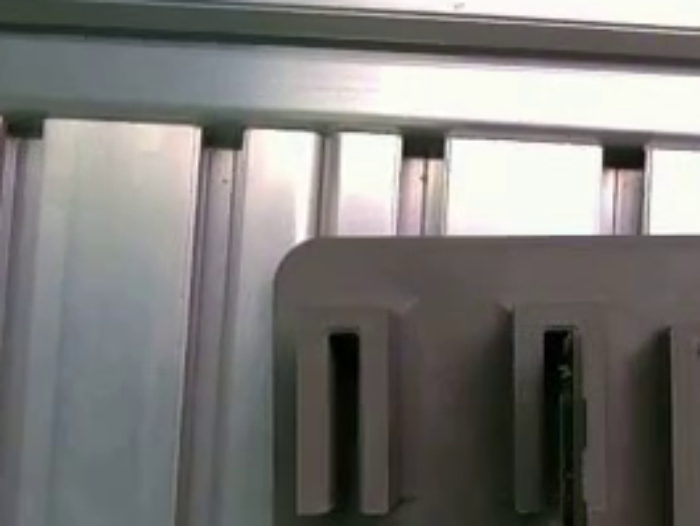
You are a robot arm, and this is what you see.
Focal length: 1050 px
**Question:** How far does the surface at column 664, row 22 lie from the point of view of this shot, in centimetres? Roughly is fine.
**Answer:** approx. 20 cm

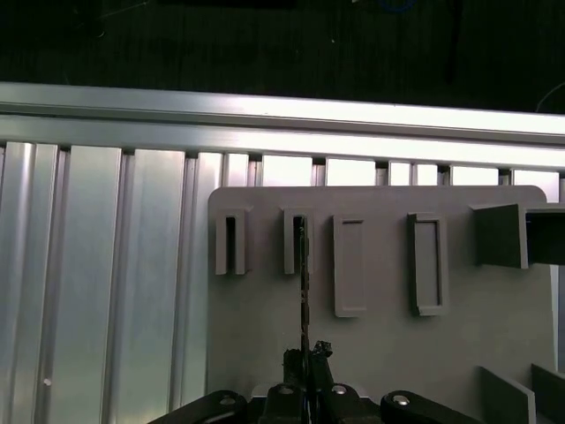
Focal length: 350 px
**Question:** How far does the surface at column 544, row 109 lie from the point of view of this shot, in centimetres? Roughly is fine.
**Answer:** approx. 109 cm

